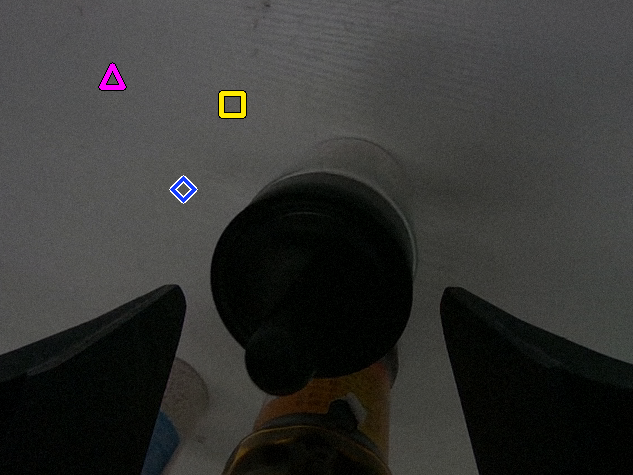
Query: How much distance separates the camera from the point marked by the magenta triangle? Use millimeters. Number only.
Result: 228
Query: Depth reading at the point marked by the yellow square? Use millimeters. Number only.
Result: 223
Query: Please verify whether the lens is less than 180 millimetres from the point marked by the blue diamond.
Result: No
